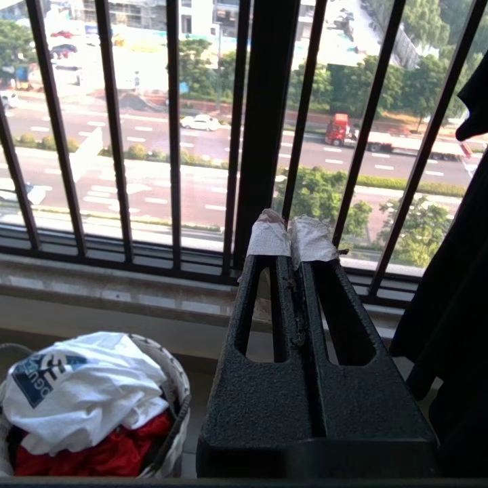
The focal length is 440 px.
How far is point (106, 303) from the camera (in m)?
1.144
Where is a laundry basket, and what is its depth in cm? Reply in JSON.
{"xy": [174, 394], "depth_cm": 90.7}
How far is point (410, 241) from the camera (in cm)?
107.6
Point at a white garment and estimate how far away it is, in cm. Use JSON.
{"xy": [87, 385], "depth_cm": 77.0}
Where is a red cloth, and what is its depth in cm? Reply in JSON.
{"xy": [99, 453], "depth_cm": 75.0}
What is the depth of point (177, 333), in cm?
120.4
